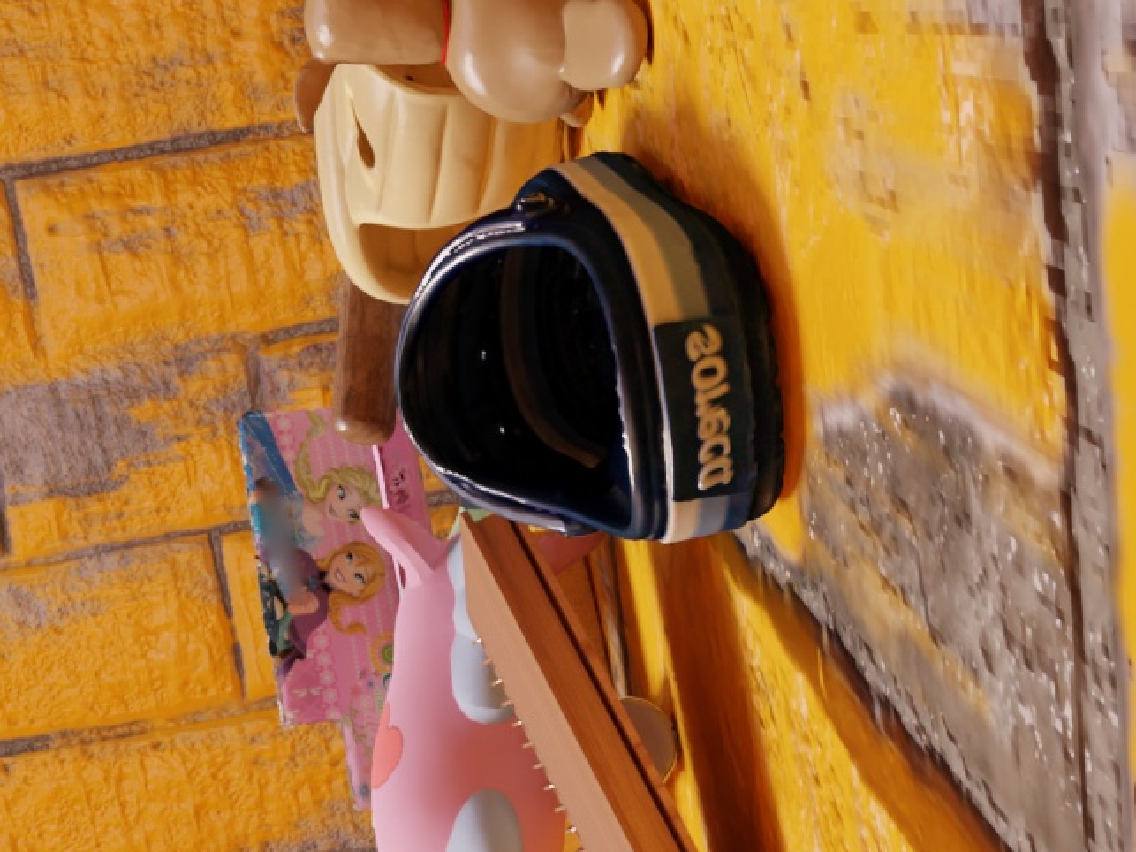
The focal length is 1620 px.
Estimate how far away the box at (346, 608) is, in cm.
90.2
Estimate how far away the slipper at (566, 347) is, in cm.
49.1
